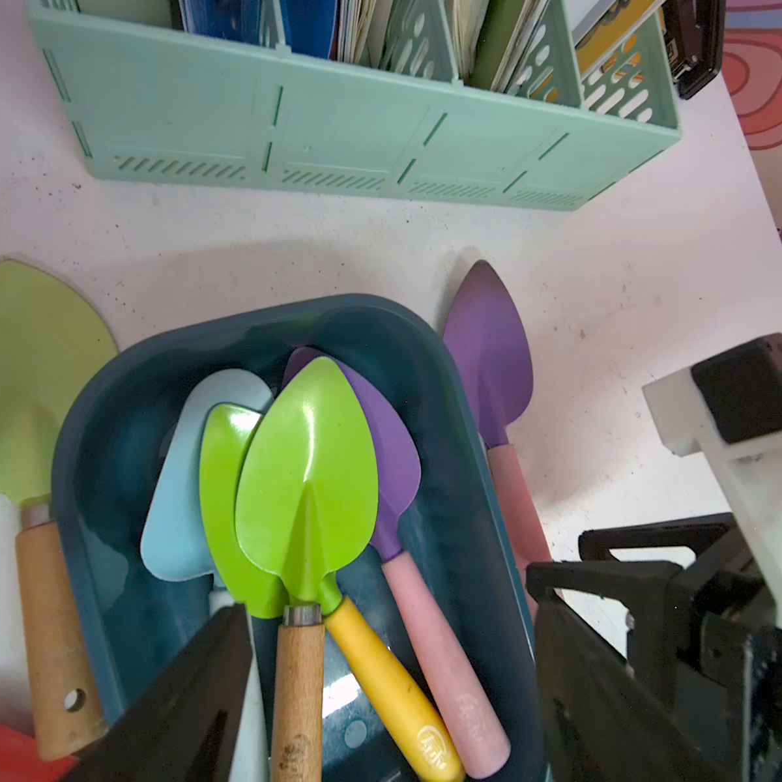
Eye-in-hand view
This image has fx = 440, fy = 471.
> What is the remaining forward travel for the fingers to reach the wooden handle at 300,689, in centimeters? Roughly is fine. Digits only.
5
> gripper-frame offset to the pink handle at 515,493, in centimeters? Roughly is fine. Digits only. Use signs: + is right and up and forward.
(8, -9, 15)
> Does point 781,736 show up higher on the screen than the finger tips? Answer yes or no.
no
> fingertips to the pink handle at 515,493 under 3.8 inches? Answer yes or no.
no
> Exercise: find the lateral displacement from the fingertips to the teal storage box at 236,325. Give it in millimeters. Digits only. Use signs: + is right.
-61
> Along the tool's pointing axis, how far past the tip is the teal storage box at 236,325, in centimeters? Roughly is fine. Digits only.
11
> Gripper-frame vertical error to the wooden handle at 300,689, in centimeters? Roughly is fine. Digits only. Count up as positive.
-11
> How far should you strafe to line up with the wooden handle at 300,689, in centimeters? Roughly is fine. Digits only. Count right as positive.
-4
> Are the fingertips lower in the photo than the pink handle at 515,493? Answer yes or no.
yes
